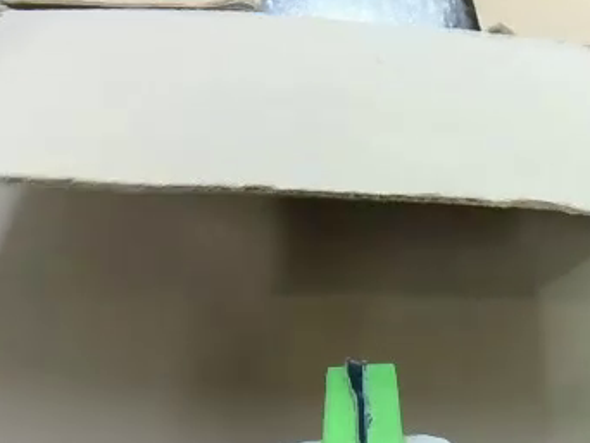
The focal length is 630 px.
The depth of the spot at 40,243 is 30.6 cm.
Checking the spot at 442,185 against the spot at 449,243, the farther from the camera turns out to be the spot at 449,243.
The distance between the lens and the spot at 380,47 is 23.2 cm.
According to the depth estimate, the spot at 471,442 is 23.9 cm from the camera.
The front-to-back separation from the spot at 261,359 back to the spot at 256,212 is 5.8 cm.
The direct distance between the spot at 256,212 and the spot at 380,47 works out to 12.2 cm.
